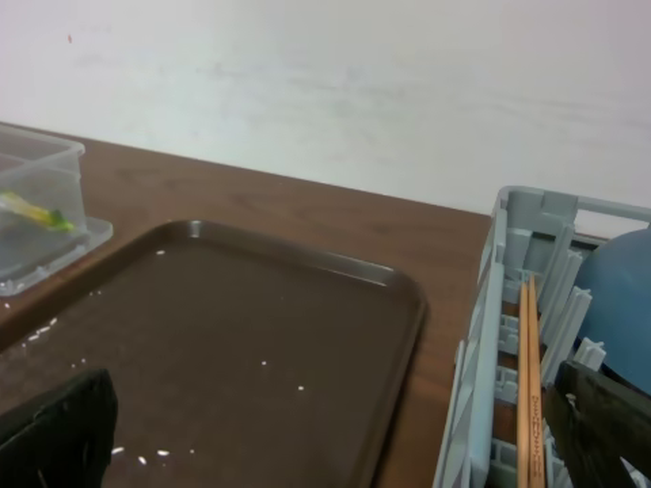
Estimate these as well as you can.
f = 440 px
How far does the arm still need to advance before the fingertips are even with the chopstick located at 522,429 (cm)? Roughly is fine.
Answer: around 13 cm
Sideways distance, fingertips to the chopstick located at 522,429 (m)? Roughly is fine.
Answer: 0.12 m to the right
